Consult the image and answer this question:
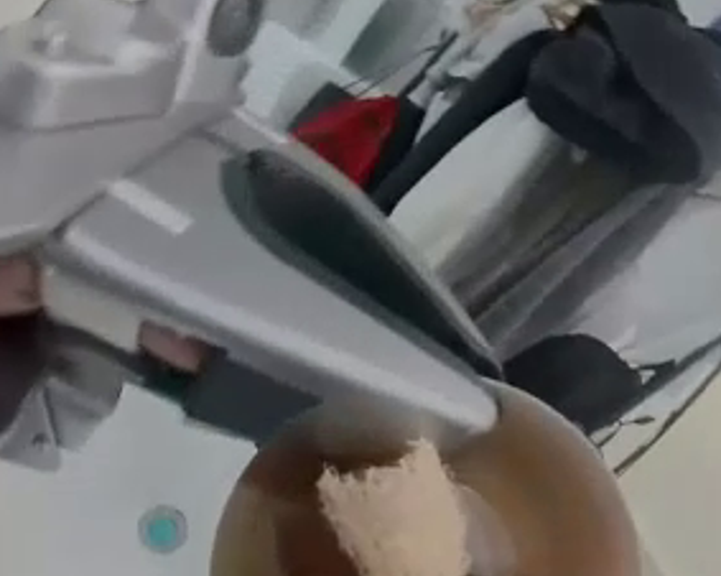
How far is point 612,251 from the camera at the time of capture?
0.534 m

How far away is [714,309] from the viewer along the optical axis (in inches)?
18.06

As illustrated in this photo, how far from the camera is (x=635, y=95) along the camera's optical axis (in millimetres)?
455

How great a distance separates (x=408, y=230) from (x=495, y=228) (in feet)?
0.570

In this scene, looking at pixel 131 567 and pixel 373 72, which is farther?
pixel 373 72

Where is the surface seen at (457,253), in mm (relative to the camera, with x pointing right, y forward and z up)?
(184, 739, 70)

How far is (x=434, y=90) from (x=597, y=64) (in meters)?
0.501

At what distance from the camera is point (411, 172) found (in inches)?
31.27

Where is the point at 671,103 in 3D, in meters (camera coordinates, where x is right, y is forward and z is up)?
(0.404, 0.424, 0.282)

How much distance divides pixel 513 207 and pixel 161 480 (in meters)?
0.741

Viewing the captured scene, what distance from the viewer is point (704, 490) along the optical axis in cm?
75.4

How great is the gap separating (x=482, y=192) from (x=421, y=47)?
2.672 feet

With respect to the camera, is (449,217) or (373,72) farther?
(373,72)

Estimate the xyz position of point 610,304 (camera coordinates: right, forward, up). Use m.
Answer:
(0.446, 0.609, -0.011)

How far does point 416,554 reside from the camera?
0.075m

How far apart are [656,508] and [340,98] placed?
5.219ft

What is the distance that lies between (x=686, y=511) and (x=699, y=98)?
3.736 ft

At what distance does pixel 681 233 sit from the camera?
0.528m

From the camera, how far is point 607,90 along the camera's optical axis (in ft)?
1.572

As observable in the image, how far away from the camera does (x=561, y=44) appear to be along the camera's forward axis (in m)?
0.519

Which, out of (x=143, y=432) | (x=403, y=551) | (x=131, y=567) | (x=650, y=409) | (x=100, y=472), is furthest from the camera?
(x=650, y=409)

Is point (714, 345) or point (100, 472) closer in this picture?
point (100, 472)

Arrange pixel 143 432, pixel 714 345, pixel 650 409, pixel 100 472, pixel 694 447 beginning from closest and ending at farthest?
pixel 100 472 < pixel 143 432 < pixel 714 345 < pixel 650 409 < pixel 694 447
